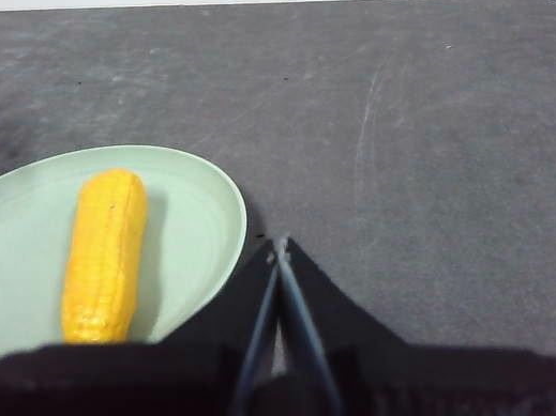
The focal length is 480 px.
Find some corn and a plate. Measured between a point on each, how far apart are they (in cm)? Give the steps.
Corn: pixel (101, 287), depth ≈ 23.7 cm
Plate: pixel (0, 240), depth ≈ 31.8 cm
Offset in the image plane ≈ 9.6 cm
Depth offset = 31.8 - 23.7 = 8.1 cm
Total distance = sqrt(offset in the image plane^2 + depth offset^2) = sqrt(9.6^2 + 8.1^2) = 12.6 cm
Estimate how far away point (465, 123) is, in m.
0.422
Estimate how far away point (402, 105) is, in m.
0.457
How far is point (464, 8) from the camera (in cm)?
69.1
